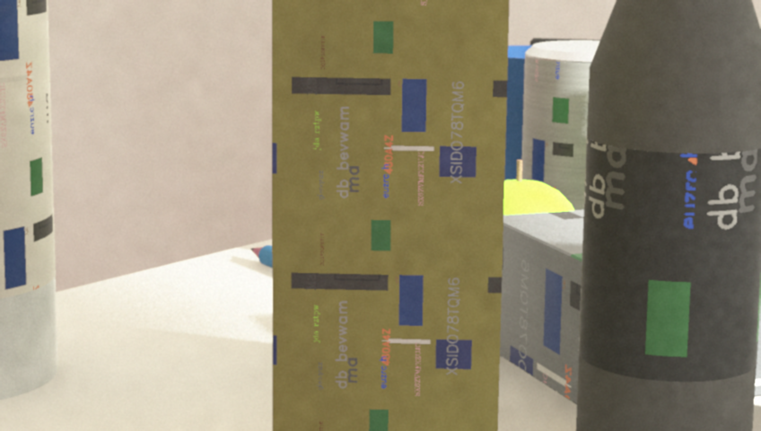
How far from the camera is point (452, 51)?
0.473 metres

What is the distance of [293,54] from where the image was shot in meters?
0.475

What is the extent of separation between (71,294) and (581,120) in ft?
0.903

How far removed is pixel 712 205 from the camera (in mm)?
528

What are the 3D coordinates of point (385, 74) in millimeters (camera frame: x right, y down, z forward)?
(1, -40, 475)

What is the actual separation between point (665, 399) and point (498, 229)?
9.9 cm

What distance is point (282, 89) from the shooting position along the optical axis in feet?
1.566

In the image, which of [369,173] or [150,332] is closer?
[369,173]

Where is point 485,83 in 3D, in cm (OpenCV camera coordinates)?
(3.0, -3.8, 47.5)

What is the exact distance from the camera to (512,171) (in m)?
0.964

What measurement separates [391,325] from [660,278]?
0.320 feet

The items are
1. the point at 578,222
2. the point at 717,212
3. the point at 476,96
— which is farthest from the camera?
the point at 578,222

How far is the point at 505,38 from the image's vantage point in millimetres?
472

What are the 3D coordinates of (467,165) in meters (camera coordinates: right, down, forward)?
(0.025, -0.014, 0.480)

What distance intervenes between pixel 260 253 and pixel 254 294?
56 millimetres

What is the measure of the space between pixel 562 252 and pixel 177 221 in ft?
11.799

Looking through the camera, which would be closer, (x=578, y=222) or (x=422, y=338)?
(x=422, y=338)

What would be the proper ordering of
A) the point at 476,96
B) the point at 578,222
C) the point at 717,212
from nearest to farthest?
the point at 476,96 → the point at 717,212 → the point at 578,222

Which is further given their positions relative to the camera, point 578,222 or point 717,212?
point 578,222

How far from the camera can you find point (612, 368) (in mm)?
548

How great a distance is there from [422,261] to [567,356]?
17.6 centimetres

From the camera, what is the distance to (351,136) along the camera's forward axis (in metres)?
0.479

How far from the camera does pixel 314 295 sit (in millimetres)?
489
